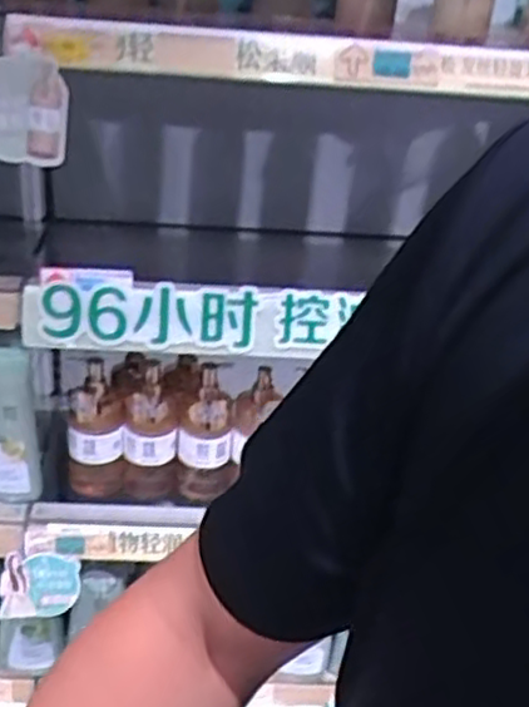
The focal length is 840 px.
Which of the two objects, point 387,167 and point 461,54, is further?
point 387,167

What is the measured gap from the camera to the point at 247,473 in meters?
0.408

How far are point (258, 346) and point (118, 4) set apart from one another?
41.2cm

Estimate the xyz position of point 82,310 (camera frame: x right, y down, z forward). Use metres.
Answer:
(-0.222, -0.052, 1.011)

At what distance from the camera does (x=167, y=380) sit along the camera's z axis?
45.85 inches

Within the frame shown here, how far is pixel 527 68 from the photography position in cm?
98.8

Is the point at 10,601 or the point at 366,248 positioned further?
the point at 366,248

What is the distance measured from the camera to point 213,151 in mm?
1249

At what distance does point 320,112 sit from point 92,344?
510 millimetres

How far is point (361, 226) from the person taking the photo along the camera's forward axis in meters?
1.334

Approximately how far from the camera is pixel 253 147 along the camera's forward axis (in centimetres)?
126.3

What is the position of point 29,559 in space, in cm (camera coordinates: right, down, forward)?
(-30.0, 26.2, 102.9)

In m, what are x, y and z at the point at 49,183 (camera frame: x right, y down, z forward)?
(-0.311, -0.243, 1.214)

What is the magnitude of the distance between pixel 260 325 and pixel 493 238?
77.9cm

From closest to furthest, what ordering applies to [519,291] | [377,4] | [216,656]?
[519,291]
[216,656]
[377,4]

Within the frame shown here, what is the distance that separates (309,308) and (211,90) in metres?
0.359

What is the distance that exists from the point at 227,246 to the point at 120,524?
466mm

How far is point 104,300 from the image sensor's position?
3.319ft

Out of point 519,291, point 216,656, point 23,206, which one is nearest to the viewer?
point 519,291

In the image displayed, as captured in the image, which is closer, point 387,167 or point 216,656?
point 216,656

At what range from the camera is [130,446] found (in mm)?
1102

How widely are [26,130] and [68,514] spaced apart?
48.9 cm

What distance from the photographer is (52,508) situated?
1091 mm
